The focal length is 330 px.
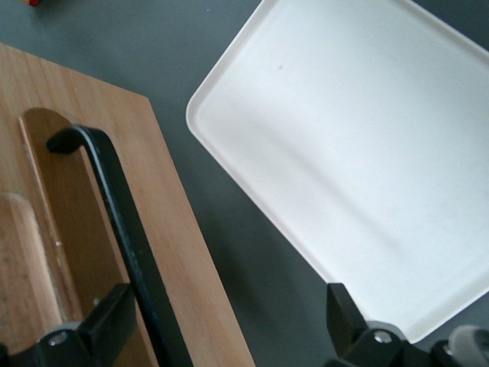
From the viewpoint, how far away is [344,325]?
0.11 metres

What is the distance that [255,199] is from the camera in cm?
40.4

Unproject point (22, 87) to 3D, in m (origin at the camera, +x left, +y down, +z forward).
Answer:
(0.139, -0.060, 0.203)

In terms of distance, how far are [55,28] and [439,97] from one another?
0.61 metres

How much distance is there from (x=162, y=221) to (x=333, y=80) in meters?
0.24

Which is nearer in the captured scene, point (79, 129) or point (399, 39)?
point (79, 129)

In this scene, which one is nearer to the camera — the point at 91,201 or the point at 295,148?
the point at 91,201

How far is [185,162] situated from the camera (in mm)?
450

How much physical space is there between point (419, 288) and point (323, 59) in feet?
0.87

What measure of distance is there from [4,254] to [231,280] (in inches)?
11.97

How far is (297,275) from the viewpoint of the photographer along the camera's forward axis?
385mm

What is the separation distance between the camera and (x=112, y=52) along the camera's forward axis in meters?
0.50

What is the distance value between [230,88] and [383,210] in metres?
0.23

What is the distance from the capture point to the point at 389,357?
87 mm

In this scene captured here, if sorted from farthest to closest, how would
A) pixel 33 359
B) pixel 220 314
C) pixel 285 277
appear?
1. pixel 285 277
2. pixel 220 314
3. pixel 33 359

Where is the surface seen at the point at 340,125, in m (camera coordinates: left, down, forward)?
(-0.106, -0.064, 0.358)

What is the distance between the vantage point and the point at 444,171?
31.6 centimetres

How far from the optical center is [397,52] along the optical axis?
1.085ft

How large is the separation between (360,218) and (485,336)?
256 millimetres

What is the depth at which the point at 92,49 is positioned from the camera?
0.52 metres

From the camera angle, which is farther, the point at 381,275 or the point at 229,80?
the point at 229,80

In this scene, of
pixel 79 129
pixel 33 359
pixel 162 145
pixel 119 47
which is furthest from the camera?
pixel 119 47

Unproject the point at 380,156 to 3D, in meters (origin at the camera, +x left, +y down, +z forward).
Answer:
(-0.143, -0.029, 0.341)
